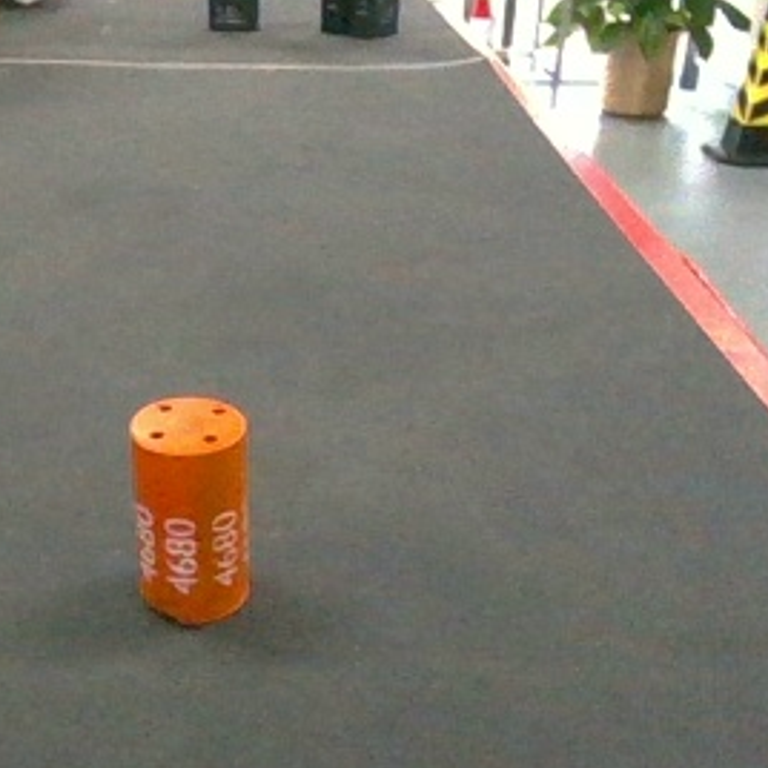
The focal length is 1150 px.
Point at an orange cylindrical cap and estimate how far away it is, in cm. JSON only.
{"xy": [187, 437], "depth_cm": 42.5}
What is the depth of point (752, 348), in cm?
68.8
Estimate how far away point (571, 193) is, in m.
0.987
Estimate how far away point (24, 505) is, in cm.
52.9
